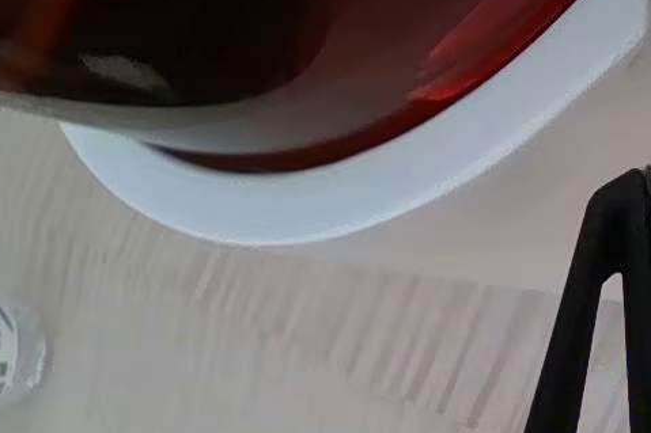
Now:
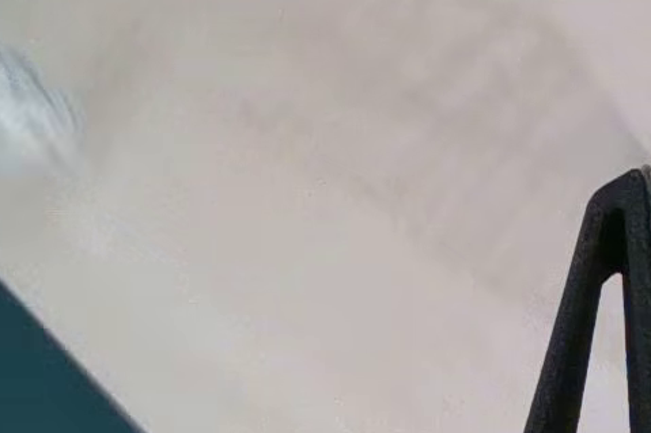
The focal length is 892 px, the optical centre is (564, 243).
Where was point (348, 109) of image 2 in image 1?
[263, 254]
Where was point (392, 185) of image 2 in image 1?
[324, 328]
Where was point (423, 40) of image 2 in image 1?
hidden
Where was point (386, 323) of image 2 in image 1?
out of view
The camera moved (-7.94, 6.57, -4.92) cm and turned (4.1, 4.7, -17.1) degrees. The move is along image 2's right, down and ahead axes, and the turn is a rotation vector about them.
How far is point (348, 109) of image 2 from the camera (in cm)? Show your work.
Same point in image 1: (263, 254)
Lens distortion: small
With the camera's turn undone = (263, 254) rotated by (-4.1, -4.7, 17.1) degrees = (181, 215)
Disparity in x = 181 - 348 = -167 px
Pixels from centre = 181 - 564 = -383 px
Depth = (focal length * move right - pixels from centre * move ahead) / disparity = (892 * (-7.94) - (-383) * (-4.92)) / (-167) = (-7082.48 - 1884.36) / (-167) = -8966.84 / (-167) = 53.7 cm
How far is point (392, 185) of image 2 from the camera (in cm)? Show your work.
Same point in image 1: (324, 328)
Lens distortion: small
With the camera's turn undone = (324, 328) rotated by (-4.1, -4.7, 17.1) degrees = (218, 307)
Disparity in x = 218 - 392 = -174 px
Pixels from centre = 218 - 564 = -346 px
Depth = (focal length * move right - pixels from centre * move ahead) / disparity = (892 * (-7.94) - (-346) * (-4.92)) / (-174) = (-7082.48 - 1702.32) / (-174) = -8784.8 / (-174) = 50.5 cm
